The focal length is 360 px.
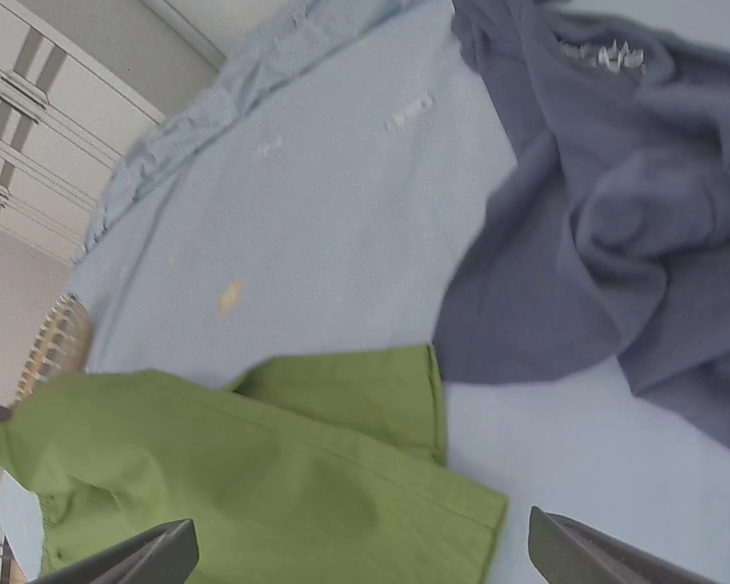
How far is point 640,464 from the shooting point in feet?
0.364

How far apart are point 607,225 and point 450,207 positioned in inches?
4.97

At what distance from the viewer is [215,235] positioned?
0.427m

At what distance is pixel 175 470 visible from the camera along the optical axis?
6.30 inches

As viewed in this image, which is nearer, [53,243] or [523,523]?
[523,523]

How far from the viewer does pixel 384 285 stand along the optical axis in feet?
0.764

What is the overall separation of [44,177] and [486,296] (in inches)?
83.16

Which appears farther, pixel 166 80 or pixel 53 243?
pixel 53 243

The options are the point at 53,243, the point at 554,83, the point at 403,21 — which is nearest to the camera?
the point at 554,83

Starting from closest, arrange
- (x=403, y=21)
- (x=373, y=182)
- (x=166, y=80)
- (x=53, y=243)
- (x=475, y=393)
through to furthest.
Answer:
(x=475, y=393) < (x=373, y=182) < (x=403, y=21) < (x=166, y=80) < (x=53, y=243)

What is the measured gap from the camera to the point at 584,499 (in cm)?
11.6

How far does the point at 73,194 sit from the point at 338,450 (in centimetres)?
206.8

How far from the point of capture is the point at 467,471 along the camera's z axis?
0.147 m

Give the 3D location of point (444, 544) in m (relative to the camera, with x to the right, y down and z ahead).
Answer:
(0.033, 0.100, 0.120)

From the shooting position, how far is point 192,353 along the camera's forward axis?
1.069 feet

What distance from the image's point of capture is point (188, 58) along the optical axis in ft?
4.504

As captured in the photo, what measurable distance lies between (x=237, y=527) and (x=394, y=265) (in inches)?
7.02

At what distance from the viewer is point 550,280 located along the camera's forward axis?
6.39 inches

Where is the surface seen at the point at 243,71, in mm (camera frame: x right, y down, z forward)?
(-238, -451, 657)

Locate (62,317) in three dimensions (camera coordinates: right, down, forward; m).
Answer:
(-0.509, 0.026, 0.491)

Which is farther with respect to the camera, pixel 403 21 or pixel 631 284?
pixel 403 21

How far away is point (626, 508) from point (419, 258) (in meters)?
0.175

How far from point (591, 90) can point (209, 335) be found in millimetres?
353
